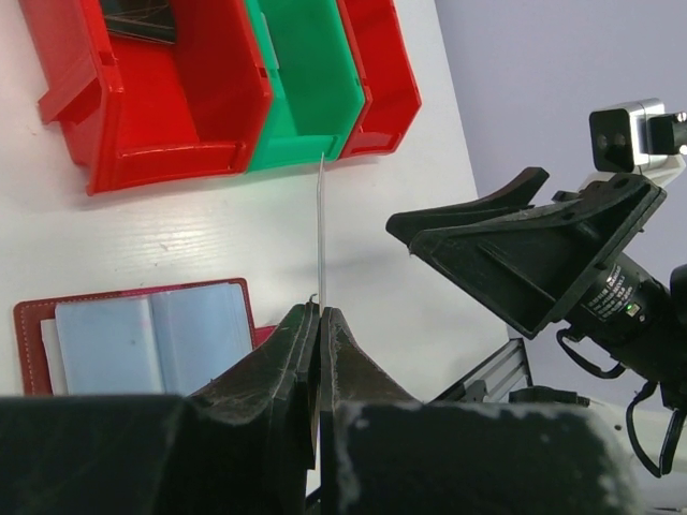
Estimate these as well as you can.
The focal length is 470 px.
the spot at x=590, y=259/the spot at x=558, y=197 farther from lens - the spot at x=558, y=197
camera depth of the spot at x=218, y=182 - 368 millimetres
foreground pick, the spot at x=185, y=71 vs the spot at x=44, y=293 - the spot at x=44, y=293
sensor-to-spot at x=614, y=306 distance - 277 millimetres
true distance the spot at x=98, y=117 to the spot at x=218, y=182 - 132 millimetres
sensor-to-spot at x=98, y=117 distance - 240 millimetres
